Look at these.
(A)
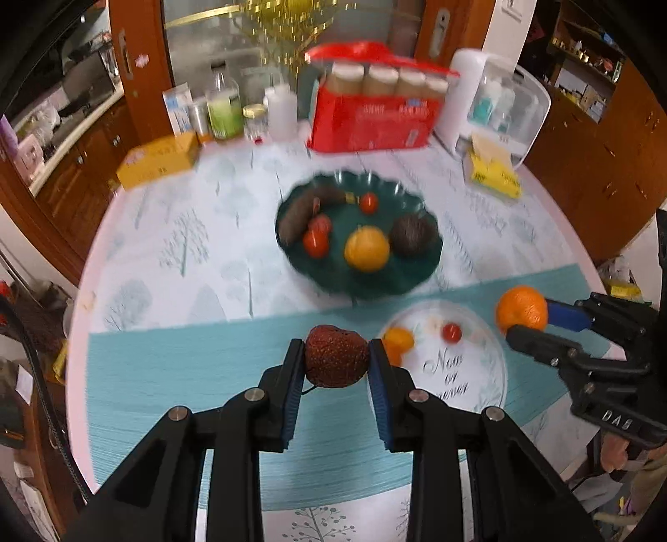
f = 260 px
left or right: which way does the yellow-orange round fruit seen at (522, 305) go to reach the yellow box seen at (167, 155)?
Left.
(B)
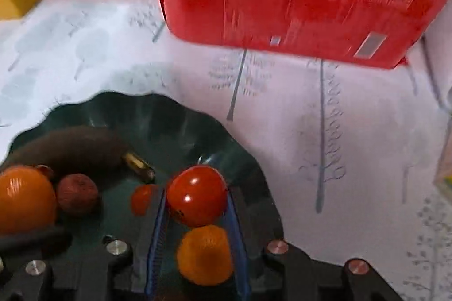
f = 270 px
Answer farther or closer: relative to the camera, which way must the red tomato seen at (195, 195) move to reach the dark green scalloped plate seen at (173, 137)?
Farther.
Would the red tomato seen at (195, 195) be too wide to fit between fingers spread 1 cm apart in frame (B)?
Yes.
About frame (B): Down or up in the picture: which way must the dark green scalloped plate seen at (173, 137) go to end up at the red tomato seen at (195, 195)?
Down.
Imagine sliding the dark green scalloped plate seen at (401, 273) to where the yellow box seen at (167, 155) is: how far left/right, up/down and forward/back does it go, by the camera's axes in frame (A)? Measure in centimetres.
42.1 cm left, 24.2 cm up, 5.0 cm forward.
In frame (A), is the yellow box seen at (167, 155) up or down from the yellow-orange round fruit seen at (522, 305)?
Up.
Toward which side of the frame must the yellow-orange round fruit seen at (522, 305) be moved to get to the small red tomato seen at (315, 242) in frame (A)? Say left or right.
Left.
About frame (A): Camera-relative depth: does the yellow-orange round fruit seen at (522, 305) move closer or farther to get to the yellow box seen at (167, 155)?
Farther.
